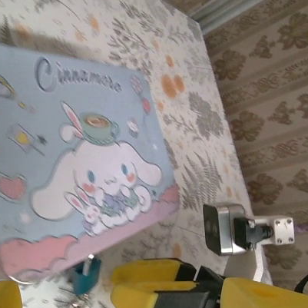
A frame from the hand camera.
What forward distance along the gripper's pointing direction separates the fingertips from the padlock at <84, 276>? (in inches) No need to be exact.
4 in
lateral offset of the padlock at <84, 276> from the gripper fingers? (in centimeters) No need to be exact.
left: 3 cm
